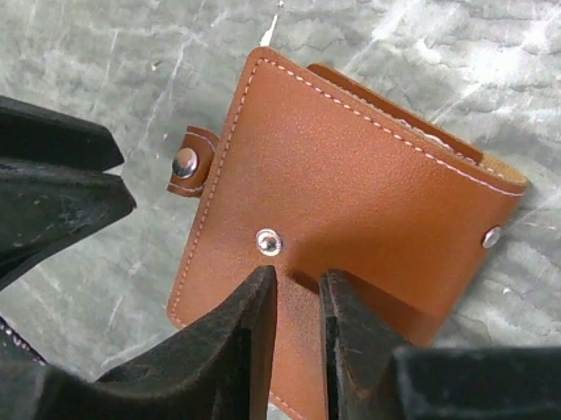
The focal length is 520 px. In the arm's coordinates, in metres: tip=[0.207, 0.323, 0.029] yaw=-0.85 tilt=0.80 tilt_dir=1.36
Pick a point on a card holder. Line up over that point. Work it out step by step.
Card holder: pixel (322, 177)
Spot straight below the gripper: (310, 270)
Offset right in the image ≈ 0.005 m
Offset up in the image ≈ 0.028 m
Image right, in the arm's axes = (cos(yaw), sin(yaw)) = (cos(-0.85), sin(-0.85)) = (0.660, -0.751)
Image up, in the arm's axes = (-sin(yaw), cos(yaw)) = (0.751, 0.660)
Move = offset right × image right + offset up × image up = 0.005 × (0.660, -0.751) + 0.028 × (0.751, 0.660) = (0.024, 0.015) m
Target = tip + move = (0.207, 0.323) + (0.024, 0.015) = (0.231, 0.338) m
Distance to move = √(0.024² + 0.015²) = 0.028 m
Lined up to begin with (within 0.02 m)? 0.028 ≥ 0.02, so no
